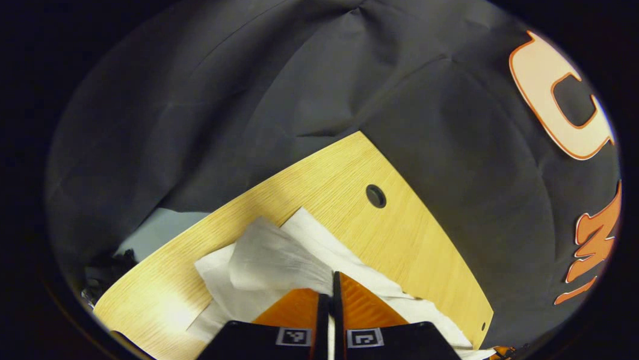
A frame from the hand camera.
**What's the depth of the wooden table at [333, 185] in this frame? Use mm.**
About 352 millimetres from the camera.

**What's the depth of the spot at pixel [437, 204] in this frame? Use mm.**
About 465 millimetres from the camera.

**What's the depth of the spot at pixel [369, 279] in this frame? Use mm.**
About 263 millimetres from the camera.

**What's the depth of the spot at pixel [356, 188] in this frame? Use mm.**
About 382 millimetres from the camera.

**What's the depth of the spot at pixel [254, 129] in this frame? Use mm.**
About 499 millimetres from the camera.

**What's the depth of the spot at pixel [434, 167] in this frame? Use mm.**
About 417 millimetres from the camera.

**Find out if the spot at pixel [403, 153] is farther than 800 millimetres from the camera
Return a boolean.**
False

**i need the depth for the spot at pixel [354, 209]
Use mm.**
The camera is 343 millimetres from the spot at pixel [354, 209].

